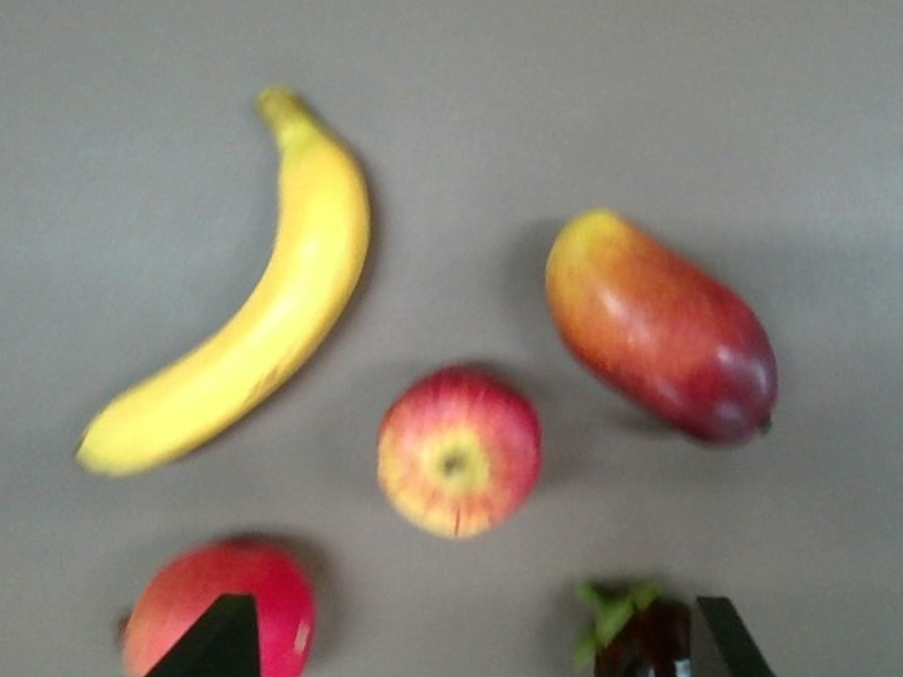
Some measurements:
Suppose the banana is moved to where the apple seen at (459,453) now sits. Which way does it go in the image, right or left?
Right.
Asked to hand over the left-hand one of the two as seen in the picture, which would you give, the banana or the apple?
The banana.
